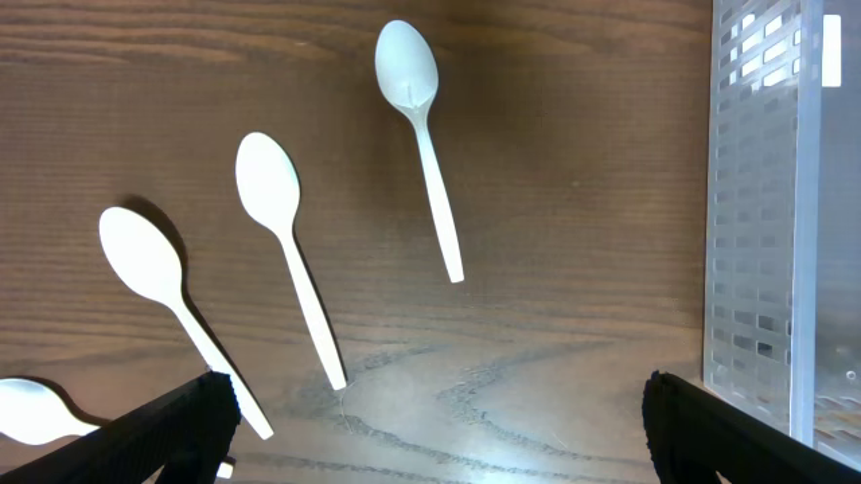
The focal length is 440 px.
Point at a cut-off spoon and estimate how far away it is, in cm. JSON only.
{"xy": [30, 409], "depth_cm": 27.3}
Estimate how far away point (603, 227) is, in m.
0.27
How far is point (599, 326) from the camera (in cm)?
27.0
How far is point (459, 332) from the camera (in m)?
0.27
